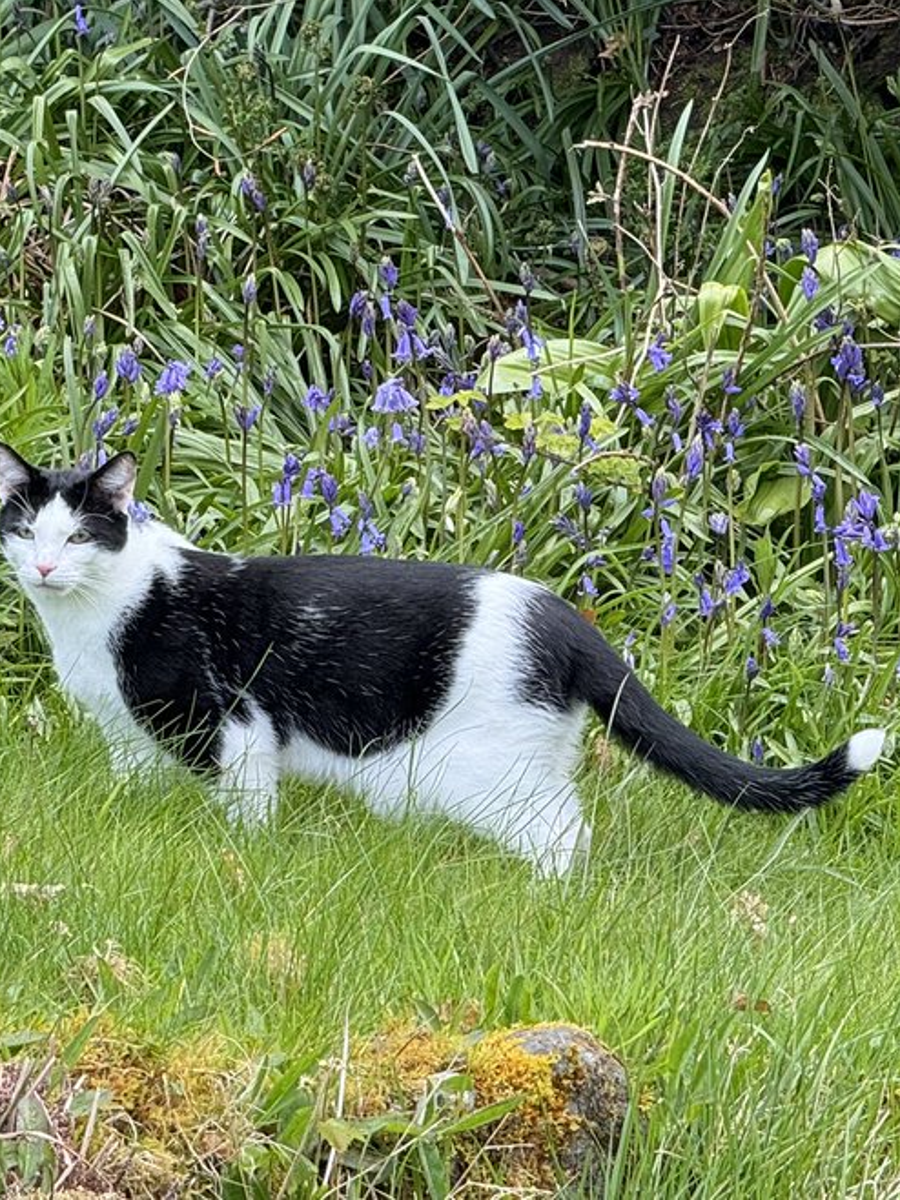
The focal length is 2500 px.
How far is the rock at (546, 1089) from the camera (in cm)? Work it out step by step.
Opposite edges: (465, 1070), (626, 1071)
True span ~ 17.9 cm
Span in the image = sqrt((626 - 465)**2 + (1071 - 1070)**2) = 161 px
Distance = focal length * true span / span in the image = 2500 * 17.9 / 161 = 278.0 cm
